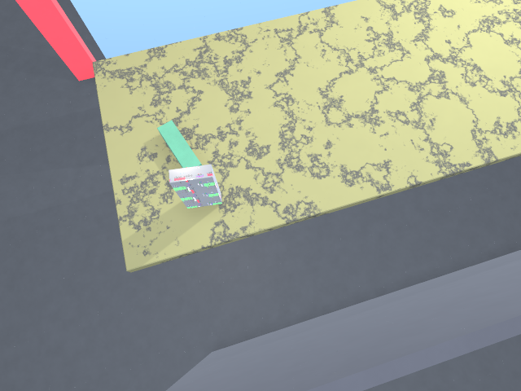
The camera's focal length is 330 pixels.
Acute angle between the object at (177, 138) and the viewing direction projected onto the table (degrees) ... 34°
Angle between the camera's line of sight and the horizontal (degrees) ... 71°
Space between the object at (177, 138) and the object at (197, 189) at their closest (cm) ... 4.7 cm
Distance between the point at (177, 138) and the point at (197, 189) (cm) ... 18.7 cm
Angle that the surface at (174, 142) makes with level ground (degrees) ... 0°
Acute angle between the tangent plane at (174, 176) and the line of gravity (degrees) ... 90°
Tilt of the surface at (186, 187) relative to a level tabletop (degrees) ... 90°
